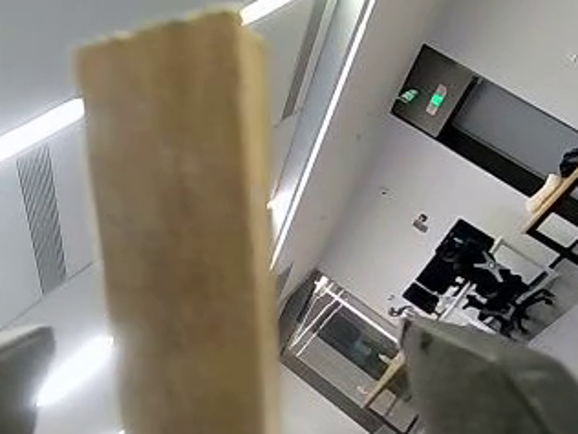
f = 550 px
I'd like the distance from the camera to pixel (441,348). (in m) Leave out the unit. 0.082
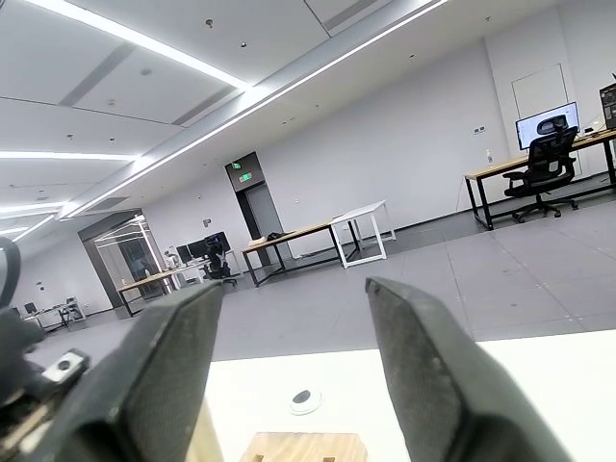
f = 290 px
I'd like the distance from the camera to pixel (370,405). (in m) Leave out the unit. 0.374
